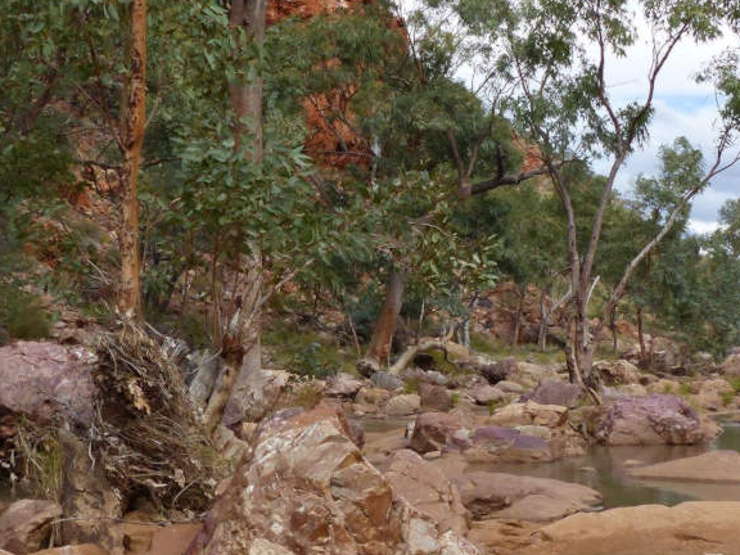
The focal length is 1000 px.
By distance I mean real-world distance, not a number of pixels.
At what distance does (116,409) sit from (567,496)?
14.9ft

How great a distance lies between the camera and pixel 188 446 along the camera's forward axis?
8301mm

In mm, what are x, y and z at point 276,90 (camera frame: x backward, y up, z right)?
(-26221, 4907, -2434)

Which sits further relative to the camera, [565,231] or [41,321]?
[565,231]

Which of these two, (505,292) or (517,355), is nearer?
(517,355)

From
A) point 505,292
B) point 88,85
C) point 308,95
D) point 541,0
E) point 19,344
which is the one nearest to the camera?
point 88,85

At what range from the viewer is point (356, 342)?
32.2m

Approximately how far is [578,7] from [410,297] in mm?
13693

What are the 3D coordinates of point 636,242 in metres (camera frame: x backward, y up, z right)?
(-37.04, 1.32, 9.96)

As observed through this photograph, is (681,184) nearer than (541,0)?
No

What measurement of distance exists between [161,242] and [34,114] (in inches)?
375

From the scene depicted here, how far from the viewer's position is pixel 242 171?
808 centimetres

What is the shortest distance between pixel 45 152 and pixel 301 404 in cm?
674

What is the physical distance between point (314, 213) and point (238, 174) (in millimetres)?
997

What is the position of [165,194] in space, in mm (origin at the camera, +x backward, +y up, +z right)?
(-11100, 918, -2259)

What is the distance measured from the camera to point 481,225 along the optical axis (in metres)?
31.7

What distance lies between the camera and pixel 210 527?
6.34m

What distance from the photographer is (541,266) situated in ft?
119

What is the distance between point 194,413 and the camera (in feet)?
27.5

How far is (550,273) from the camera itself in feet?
137

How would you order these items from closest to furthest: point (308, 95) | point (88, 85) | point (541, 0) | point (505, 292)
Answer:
point (88, 85), point (541, 0), point (308, 95), point (505, 292)

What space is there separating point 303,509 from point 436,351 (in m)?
27.6

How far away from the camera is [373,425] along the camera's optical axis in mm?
19631
